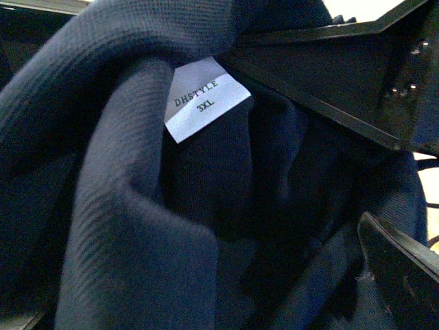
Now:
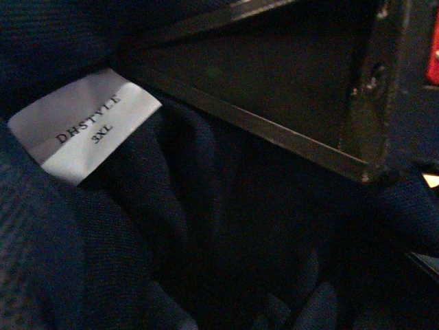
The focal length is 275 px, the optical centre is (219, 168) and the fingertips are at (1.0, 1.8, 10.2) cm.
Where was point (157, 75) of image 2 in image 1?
[251, 67]
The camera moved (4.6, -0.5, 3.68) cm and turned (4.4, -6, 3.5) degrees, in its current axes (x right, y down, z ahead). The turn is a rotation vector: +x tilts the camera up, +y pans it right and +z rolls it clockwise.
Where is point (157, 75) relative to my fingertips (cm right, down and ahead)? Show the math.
Match in image 1: (251, 67)
Lens distortion: small
With the camera's turn undone = (251, 67) rotated by (-4.4, 6, -3.5) degrees = (274, 86)
Shift in x = 274 − 157 = 117 px
Pixels from centre = 274 − 219 = 55 px
Depth = (focal length × move right − pixels from centre × move ahead) / shift = (275 × 4.6 − 55 × 3.68) / 117 = (1265 − 202.4) / 117 = 1062.6 / 117 = 9.1 cm
Right of the camera = (x − centre x) × depth / focal length = (157 − 219) × 9.1 / 275 = -2.1 cm
Down from the camera = (y − centre y) × depth / focal length = (75 − 168) × 9.1 / 275 = -3.1 cm
From the fingertips = (right, down, depth) − fingertips = (-2.1, -3.1, 9.1) − (1.0, 1.8, 10.2) = (-3.1, -4.9, -1.1) cm
Between the fingers? no
